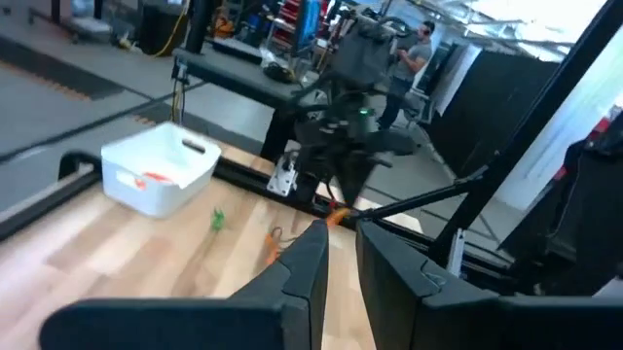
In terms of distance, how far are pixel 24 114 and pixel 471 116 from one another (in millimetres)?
4778

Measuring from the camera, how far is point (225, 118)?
329.7cm

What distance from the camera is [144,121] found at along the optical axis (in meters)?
2.647

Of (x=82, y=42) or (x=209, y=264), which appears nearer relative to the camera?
(x=209, y=264)

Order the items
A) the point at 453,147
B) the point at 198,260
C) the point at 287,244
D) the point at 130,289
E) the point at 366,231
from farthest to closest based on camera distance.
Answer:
the point at 453,147 > the point at 287,244 > the point at 198,260 > the point at 130,289 > the point at 366,231

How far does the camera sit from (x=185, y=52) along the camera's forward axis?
38.98 inches

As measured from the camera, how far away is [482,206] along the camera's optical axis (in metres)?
0.701

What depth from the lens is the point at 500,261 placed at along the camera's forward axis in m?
0.863

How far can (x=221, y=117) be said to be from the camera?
3290mm

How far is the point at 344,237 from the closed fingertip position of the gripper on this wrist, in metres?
0.617

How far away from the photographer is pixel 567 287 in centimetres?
241.0

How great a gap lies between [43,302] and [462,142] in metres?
4.769

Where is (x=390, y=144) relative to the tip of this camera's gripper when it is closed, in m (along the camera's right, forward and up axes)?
(0.082, 0.270, 0.060)

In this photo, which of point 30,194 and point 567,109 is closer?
point 30,194

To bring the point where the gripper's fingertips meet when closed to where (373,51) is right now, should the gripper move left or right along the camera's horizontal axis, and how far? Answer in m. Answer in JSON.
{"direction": "right", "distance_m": 0.060}

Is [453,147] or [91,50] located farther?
[453,147]

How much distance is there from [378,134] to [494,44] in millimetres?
5356

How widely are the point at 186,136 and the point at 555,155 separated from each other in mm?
4489

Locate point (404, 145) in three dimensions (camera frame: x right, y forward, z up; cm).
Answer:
(11.2, 39.0, 4.1)

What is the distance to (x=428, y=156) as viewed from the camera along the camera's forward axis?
501.7 cm

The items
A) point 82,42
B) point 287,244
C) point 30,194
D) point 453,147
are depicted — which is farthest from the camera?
point 453,147

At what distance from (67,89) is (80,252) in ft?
9.443

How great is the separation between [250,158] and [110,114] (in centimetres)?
226.6

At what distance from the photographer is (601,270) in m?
2.194

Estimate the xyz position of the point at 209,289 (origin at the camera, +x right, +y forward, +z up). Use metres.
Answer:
(-0.155, 0.466, -0.165)

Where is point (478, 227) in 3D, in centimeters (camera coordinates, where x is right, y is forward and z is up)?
(174.9, 333.8, -52.9)

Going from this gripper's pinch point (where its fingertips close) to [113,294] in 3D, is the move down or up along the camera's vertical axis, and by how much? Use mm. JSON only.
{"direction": "down", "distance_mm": 131}
